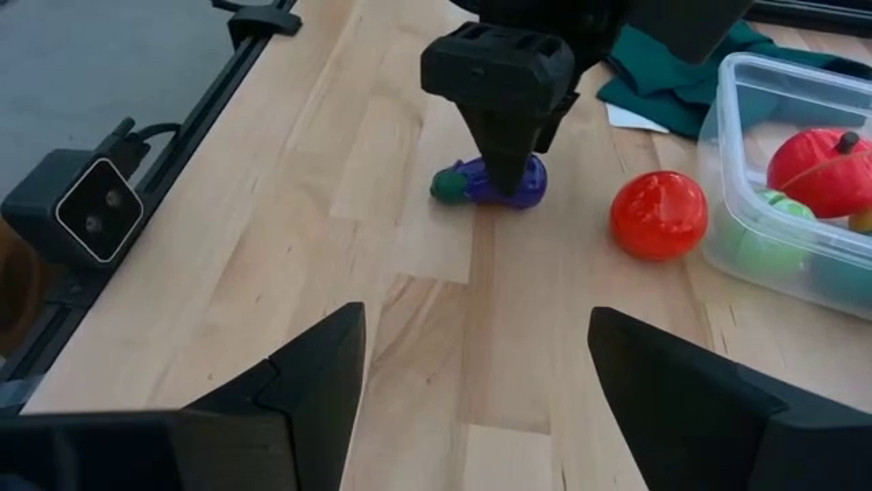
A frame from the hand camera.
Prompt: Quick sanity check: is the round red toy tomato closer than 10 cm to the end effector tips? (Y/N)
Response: N

